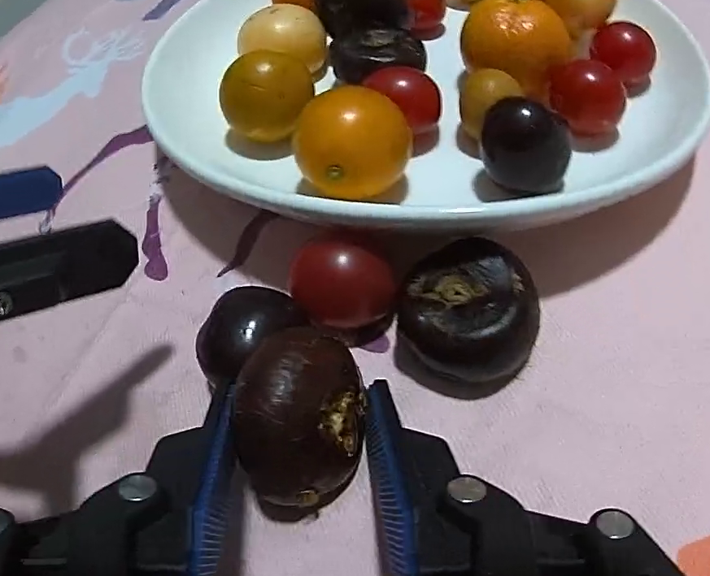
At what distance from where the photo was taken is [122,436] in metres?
0.14

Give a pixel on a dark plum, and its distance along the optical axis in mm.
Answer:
[245, 329], 127 mm

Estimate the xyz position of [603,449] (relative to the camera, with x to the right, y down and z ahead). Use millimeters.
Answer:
(67, 43, 117)

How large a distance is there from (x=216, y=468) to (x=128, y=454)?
0.220 feet

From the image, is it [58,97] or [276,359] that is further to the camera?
[58,97]

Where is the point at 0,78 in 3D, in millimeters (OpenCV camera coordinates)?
(-296, -177, 317)

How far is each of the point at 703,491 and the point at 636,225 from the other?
0.09 m

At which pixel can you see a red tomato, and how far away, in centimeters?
(342,280), 13.5 centimeters

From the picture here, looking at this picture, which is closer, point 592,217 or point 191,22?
point 592,217

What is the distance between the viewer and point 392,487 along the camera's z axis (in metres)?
0.09

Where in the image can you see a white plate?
[668, 138]

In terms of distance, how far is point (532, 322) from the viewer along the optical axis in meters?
0.12

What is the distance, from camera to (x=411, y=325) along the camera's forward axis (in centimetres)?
12.9

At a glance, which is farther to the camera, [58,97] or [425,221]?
[58,97]

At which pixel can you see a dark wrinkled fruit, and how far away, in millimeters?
(468,313), 125 millimeters

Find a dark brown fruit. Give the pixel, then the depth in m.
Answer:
(299, 426), 0.100 m

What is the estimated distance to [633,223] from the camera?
158 millimetres

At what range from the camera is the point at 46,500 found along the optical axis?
125 mm

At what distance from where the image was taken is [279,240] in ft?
0.57

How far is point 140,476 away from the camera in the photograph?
0.08 metres

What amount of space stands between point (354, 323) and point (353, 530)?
2.22 inches

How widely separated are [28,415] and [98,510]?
10.5 centimetres
